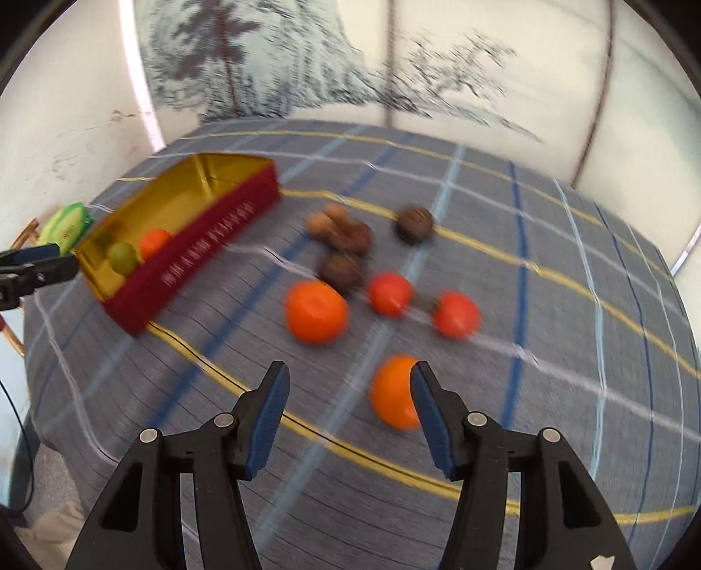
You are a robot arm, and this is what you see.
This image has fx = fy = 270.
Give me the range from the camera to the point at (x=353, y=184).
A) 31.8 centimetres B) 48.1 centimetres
A
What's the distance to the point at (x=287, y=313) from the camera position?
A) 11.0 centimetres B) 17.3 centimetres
B
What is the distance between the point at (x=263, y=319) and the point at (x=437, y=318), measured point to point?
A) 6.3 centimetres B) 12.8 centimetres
B
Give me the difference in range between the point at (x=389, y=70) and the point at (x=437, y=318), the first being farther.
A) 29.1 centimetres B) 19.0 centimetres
A
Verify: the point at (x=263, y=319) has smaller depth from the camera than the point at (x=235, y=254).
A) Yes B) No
A
